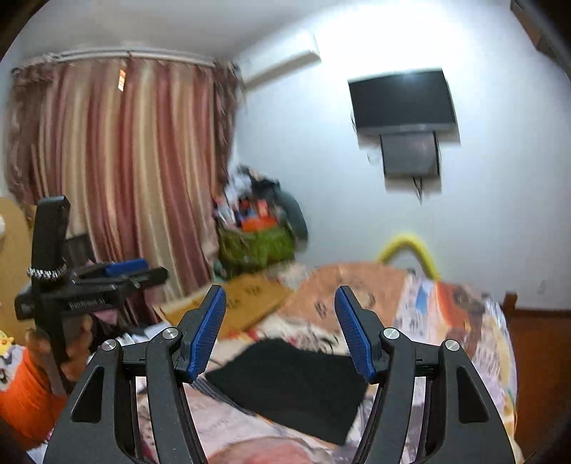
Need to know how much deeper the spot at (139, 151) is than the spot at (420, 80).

0.47 metres

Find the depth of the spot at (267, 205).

1.79 metres

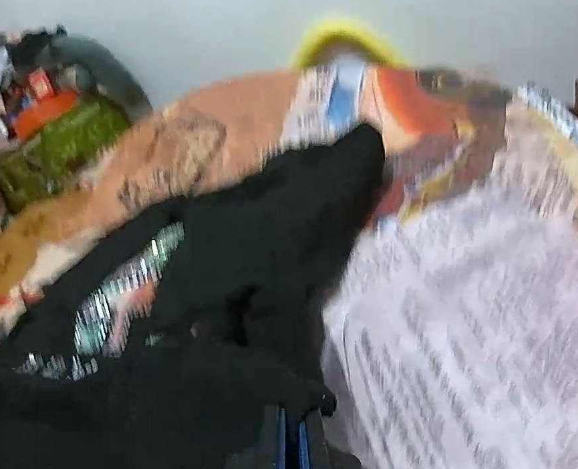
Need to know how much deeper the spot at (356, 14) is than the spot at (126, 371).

1.09 metres

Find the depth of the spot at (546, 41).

1.10 metres

